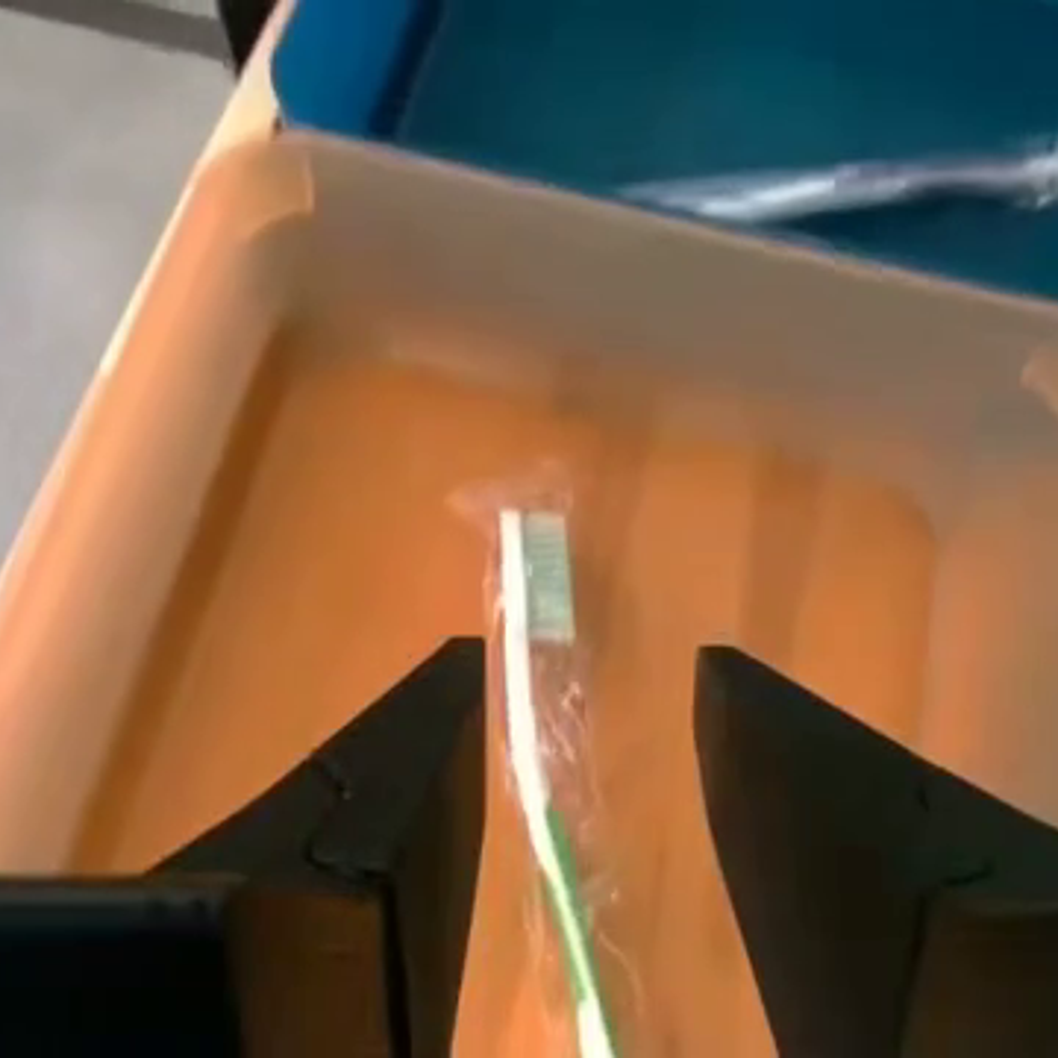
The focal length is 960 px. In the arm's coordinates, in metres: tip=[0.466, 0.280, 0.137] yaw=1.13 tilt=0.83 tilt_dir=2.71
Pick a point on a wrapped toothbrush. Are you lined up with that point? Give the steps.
Wrapped toothbrush: pixel (542, 733)
Going straight down, the gripper lands at: (570, 841)
Gap right in the image ≈ -0.005 m
Gap up in the image ≈ 0.022 m
Image right, in the arm's axes = (cos(yaw), sin(yaw)) = (cos(1.13), sin(1.13)) = (0.427, 0.904)
Image up, in the arm's axes = (-sin(yaw), cos(yaw)) = (-0.904, 0.427)
Move = gap right × image right + gap up × image up = -0.005 × (0.427, 0.904) + 0.022 × (-0.904, 0.427) = (-0.022, 0.005) m
Goal = tip + move = (0.466, 0.280) + (-0.022, 0.005) = (0.444, 0.285) m
Length of the move = √((-0.022)² + 0.005²) = 0.023 m
Lined up (within 0.02 m)? 0.023 ≥ 0.02, so no
